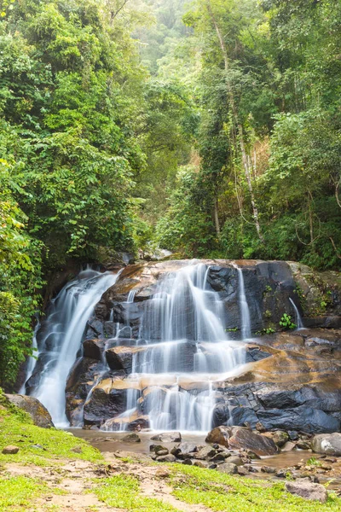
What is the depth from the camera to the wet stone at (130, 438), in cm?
894.9
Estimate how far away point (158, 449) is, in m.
7.86
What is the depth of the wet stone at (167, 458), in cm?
716.8
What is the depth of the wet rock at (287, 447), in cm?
870.3
